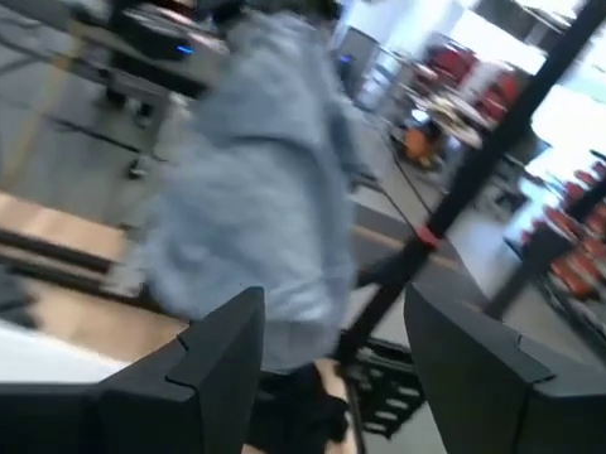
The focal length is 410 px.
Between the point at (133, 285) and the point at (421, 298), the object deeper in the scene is the point at (133, 285).
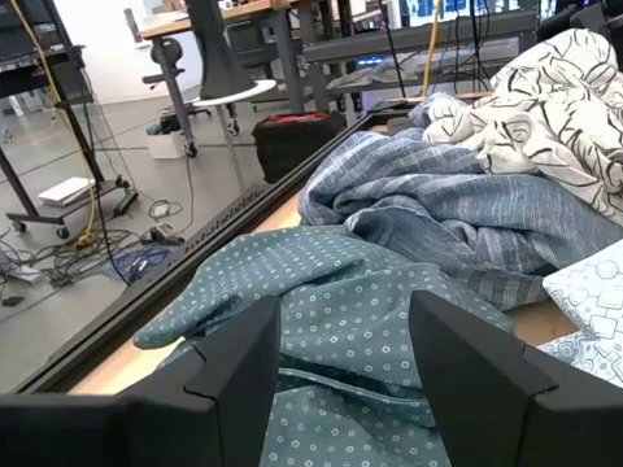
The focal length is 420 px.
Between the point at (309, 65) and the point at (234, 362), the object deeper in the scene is the point at (309, 65).
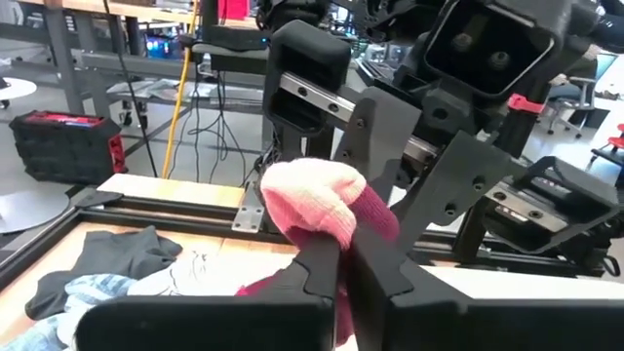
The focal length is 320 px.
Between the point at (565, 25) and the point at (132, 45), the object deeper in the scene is the point at (132, 45).
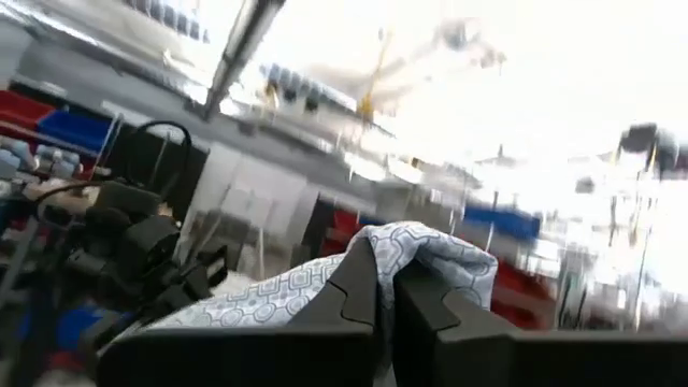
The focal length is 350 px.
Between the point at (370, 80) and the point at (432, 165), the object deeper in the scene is the point at (432, 165).
